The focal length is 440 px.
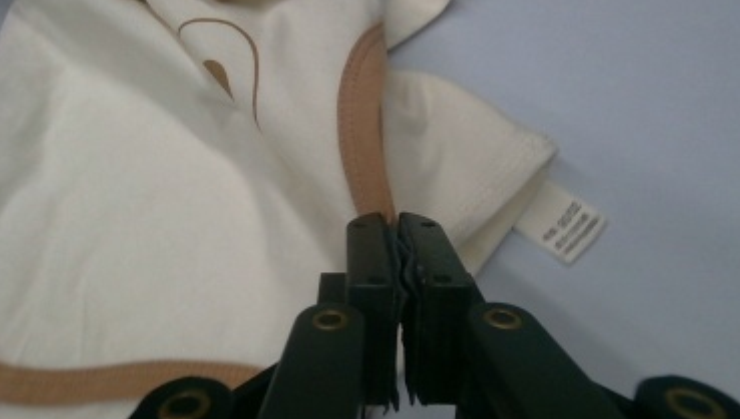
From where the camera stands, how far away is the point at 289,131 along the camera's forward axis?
0.162 metres

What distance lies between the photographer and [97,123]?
191 mm

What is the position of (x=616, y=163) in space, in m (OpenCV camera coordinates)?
(0.079, -0.015, 0.143)

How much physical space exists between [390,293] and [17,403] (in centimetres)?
13.4

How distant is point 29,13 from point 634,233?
0.963 ft

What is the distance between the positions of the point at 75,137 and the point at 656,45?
23.6cm

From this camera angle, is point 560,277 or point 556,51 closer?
point 560,277

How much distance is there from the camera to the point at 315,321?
0.069 metres

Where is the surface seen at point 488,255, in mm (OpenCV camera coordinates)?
(33, 13, 124)

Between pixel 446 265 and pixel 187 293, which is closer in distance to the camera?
pixel 446 265

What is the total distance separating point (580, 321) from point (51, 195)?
20.4cm

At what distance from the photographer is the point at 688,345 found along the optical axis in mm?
119

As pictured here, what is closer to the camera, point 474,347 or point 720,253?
point 474,347

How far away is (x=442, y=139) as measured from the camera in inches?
6.03

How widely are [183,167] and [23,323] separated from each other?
8.0 cm

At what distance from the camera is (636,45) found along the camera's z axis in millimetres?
160

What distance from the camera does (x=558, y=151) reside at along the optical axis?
0.481 ft

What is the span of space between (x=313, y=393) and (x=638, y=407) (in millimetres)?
42

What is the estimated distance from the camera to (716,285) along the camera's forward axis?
0.124m

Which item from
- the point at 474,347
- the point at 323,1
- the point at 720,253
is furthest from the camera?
the point at 323,1

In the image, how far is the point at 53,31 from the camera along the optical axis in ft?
0.711

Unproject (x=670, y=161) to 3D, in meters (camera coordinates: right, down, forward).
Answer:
(0.094, -0.015, 0.141)

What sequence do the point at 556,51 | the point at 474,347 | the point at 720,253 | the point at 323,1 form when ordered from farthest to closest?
the point at 323,1
the point at 556,51
the point at 720,253
the point at 474,347
